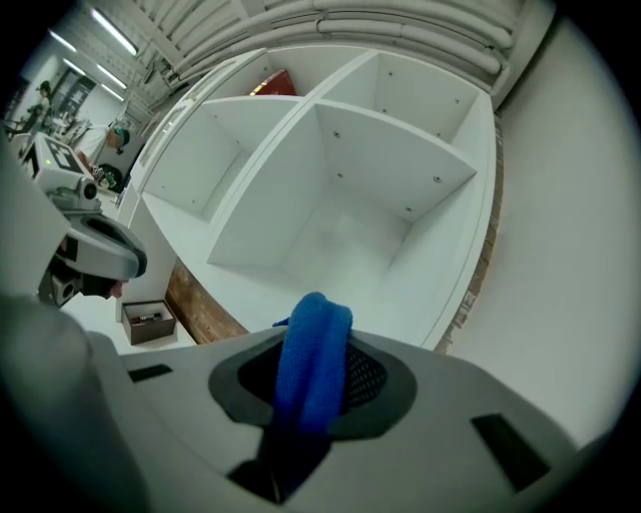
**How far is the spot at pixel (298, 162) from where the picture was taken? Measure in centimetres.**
~24.5 centimetres

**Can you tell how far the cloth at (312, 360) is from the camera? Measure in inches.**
~2.7 inches

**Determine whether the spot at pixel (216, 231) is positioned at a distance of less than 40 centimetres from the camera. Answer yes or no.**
yes

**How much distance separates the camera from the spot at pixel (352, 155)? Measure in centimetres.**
~26.2 centimetres

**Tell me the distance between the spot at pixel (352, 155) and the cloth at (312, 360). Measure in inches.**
~12.6 inches

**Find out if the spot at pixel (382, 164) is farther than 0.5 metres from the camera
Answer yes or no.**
no

